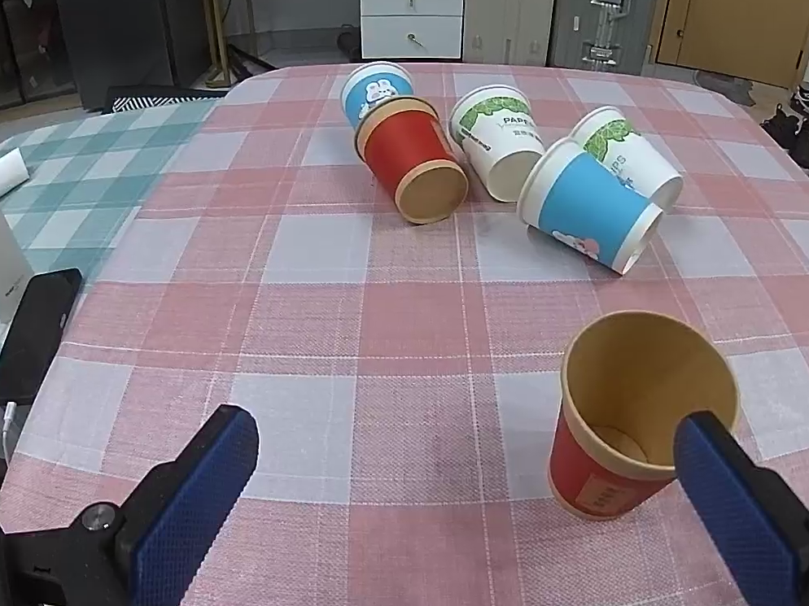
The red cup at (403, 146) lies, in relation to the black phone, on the right side of it in the image.
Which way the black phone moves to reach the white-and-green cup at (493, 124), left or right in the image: right.
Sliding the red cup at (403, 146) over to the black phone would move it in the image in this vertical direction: down.
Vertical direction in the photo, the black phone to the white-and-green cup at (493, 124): up.
